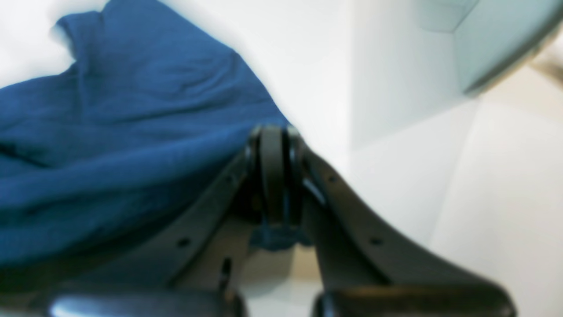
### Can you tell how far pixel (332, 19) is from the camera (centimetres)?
32.2 cm or so.

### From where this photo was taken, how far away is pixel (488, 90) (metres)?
Maybe 0.314 m.

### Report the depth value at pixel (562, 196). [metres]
Maybe 0.287 m.

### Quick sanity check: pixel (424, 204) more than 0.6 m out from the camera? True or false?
false

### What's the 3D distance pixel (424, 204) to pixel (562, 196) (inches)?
Just about 7.2 in.

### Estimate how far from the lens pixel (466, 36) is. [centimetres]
About 31.8 cm from the camera.

